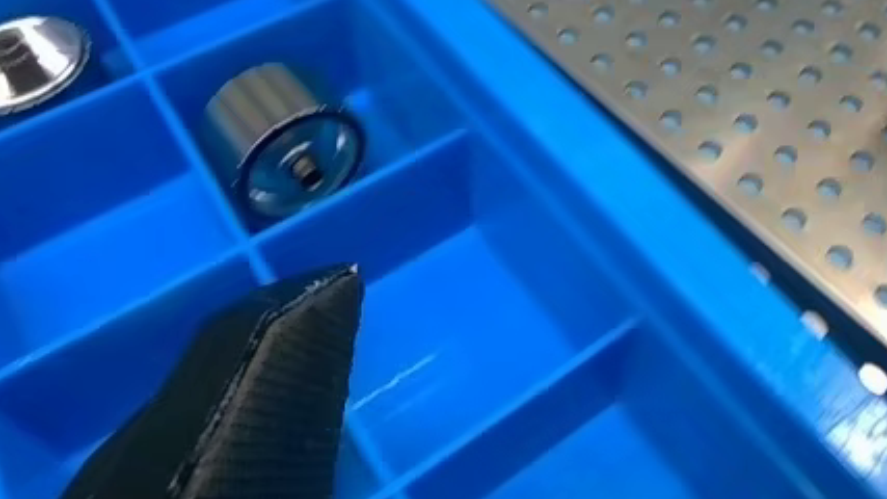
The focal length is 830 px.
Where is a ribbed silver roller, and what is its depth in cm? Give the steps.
Position in the image: (283, 142)
Opposite edges: (221, 176), (331, 102)
Span in the image = sqrt((331 - 221)^2 + (176 - 102)^2) = 133 px
Actual span ≈ 3.0 cm
Depth = focal length * actual span / span in the image = 830 * 3.0 / 133 = 18.7 cm
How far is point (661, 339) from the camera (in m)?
0.143
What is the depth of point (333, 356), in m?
0.094
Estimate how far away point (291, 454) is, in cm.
7.9
